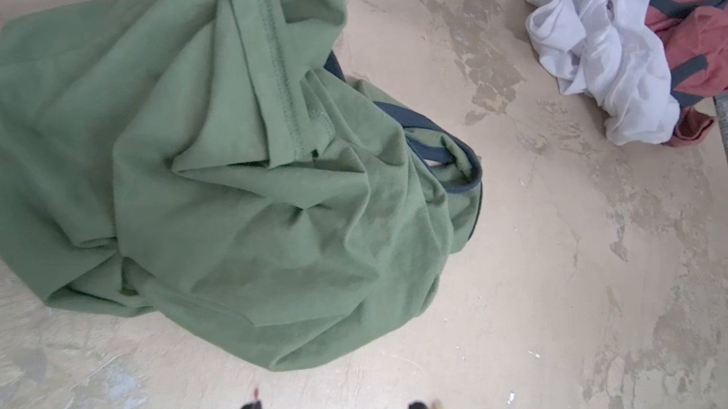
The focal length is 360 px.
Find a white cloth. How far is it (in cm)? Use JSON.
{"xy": [599, 51], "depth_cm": 41.0}
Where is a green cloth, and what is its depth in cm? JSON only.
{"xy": [197, 181], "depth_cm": 21.9}
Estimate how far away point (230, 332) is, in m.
0.231
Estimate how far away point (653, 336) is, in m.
0.427
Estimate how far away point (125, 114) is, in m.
0.207
